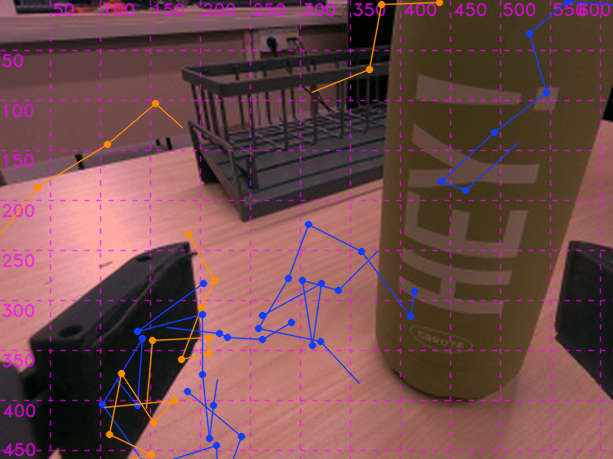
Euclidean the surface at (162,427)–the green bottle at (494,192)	6.2 inches
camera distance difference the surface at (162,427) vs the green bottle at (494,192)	2.2 inches
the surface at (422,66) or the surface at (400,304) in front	the surface at (422,66)
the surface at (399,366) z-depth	7.0 inches
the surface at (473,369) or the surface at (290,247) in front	the surface at (473,369)
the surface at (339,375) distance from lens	7.5 inches
